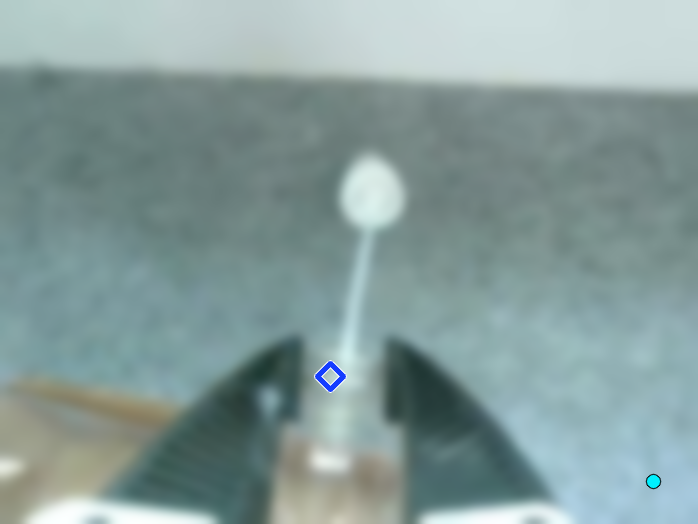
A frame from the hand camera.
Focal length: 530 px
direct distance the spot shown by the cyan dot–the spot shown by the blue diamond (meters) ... 0.125
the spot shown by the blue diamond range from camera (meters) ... 0.135
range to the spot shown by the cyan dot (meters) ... 0.178
